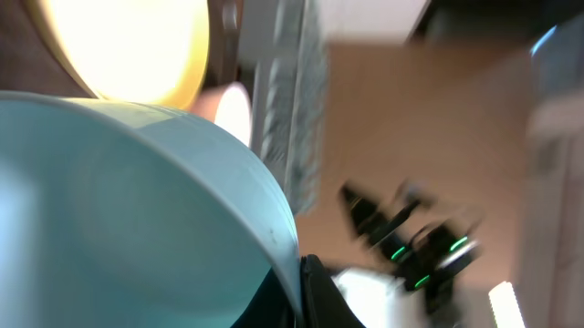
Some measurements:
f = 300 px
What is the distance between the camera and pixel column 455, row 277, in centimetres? about 46.9 cm
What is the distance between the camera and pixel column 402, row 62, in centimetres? about 105.0 cm
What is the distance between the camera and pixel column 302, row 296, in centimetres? about 6.8 cm
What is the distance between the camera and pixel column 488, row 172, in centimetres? about 100.3 cm
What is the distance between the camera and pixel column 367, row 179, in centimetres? about 106.0 cm
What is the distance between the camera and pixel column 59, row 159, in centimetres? about 9.8 cm
